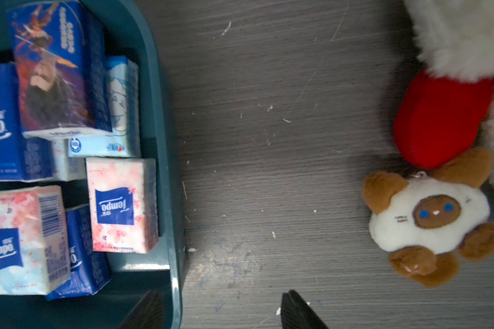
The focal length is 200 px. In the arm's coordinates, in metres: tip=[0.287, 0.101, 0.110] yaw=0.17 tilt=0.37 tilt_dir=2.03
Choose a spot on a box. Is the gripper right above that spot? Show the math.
Box: pixel (56, 32)
Going straight down, the gripper lands at: (239, 228)
Error right in the picture ≈ -0.112 m
Error up in the picture ≈ 0.134 m
Picture right, in the arm's axes = (cos(yaw), sin(yaw)) = (cos(0.17), sin(0.17)) = (0.986, 0.169)
Picture up, in the arm's axes = (-sin(yaw), cos(yaw)) = (-0.169, 0.986)
Move = error right * picture right + error up * picture up = -0.112 * (0.986, 0.169) + 0.134 * (-0.169, 0.986) = (-0.133, 0.113) m
New position = tip + move = (0.287, 0.101) + (-0.133, 0.113) = (0.154, 0.214) m
Length of the move = sqrt((-0.133)^2 + 0.113^2) = 0.175 m
Lined up (within 0.02 m)? 0.175 >= 0.02, so no
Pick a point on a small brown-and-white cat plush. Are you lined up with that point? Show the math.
Small brown-and-white cat plush: pixel (429, 210)
Going straight down, the gripper lands at: (239, 228)
Error right in the picture ≈ 0.140 m
Error up in the picture ≈ 0.029 m
Picture right, in the arm's axes = (cos(yaw), sin(yaw)) = (cos(0.17), sin(0.17)) = (0.986, 0.169)
Picture up, in the arm's axes = (-sin(yaw), cos(yaw)) = (-0.169, 0.986)
Move = error right * picture right + error up * picture up = 0.140 * (0.986, 0.169) + 0.029 * (-0.169, 0.986) = (0.133, 0.052) m
New position = tip + move = (0.287, 0.101) + (0.133, 0.052) = (0.420, 0.153) m
Length of the move = sqrt(0.133^2 + 0.052^2) = 0.143 m
Lined up (within 0.02 m)? 0.143 >= 0.02, so no
